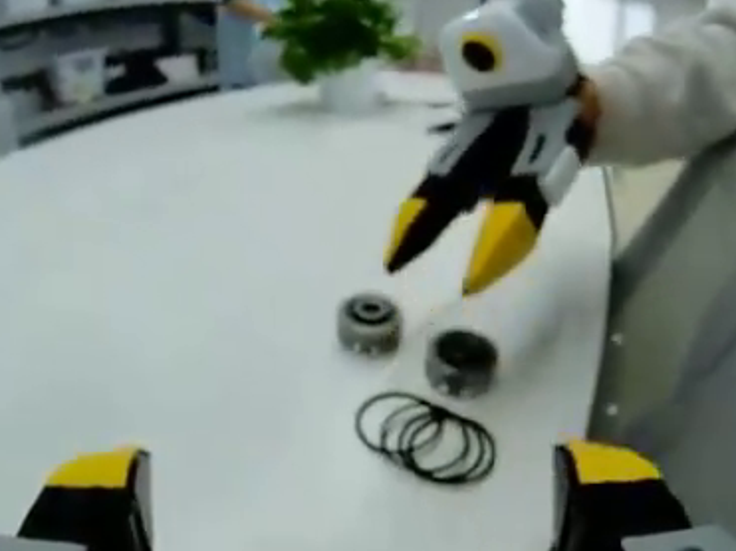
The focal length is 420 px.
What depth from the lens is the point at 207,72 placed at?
255.7cm

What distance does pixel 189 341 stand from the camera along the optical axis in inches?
10.06

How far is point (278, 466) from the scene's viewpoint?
0.606ft

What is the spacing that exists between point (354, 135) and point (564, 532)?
727 millimetres

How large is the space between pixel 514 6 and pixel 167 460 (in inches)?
12.25

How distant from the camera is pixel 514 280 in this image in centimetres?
33.4

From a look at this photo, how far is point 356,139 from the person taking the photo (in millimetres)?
709

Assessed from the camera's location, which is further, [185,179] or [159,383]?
[185,179]

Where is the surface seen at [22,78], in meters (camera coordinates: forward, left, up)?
(1.691, 2.071, 1.176)

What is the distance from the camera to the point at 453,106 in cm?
105.7

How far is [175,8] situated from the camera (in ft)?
7.216

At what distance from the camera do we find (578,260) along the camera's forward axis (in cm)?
36.4

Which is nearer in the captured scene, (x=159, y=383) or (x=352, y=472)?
(x=352, y=472)

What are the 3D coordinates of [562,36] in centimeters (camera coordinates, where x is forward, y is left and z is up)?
(20.8, -12.1, 14.3)

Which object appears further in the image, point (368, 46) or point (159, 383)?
point (368, 46)

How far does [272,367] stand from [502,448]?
0.139 metres

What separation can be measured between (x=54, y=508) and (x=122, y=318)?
235 mm
